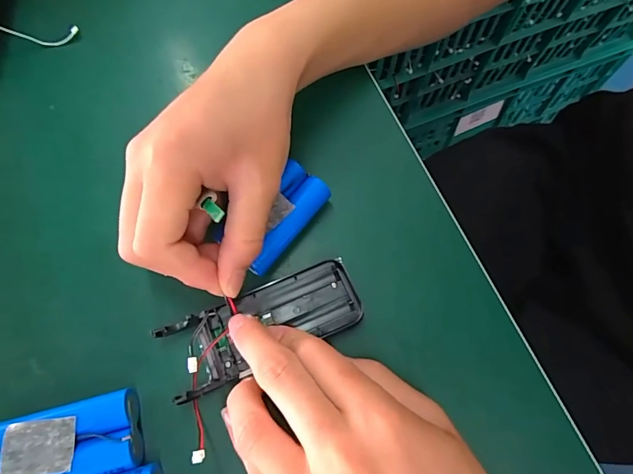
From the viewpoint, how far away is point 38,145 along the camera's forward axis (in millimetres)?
262

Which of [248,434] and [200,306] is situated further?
[200,306]

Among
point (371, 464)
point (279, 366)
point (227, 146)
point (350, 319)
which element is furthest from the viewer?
point (350, 319)

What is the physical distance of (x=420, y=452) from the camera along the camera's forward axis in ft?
0.49

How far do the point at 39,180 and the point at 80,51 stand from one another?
110 millimetres

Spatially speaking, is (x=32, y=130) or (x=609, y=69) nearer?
(x=32, y=130)

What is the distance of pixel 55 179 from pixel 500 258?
1.218 ft

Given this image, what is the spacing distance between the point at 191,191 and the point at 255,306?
2.82 inches

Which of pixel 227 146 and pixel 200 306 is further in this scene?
pixel 200 306

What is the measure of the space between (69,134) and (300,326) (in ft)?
0.65

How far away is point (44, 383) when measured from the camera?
0.698ft

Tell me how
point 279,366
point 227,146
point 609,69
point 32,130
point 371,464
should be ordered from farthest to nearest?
point 609,69 → point 32,130 → point 227,146 → point 279,366 → point 371,464

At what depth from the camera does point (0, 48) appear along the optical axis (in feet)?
0.93

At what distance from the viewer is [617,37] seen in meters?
0.71

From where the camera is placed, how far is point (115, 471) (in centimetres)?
18.5

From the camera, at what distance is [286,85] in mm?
217

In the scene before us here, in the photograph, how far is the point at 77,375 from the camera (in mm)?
214

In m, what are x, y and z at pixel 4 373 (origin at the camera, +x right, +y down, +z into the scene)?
(-0.166, 0.073, 0.216)

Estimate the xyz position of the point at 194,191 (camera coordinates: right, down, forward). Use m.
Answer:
(-0.056, -0.021, 0.185)

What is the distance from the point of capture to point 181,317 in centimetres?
22.4

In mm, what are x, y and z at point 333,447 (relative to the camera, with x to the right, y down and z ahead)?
(6, 76, 146)

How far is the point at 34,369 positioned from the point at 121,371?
0.05m

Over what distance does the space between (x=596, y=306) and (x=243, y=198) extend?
0.33 metres
